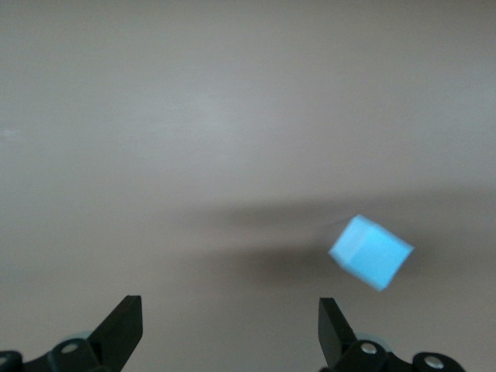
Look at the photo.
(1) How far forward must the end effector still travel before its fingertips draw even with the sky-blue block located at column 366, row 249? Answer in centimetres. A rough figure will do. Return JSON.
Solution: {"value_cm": 14}
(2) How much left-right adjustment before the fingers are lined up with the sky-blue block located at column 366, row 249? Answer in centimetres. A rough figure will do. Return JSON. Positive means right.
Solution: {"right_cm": 13}
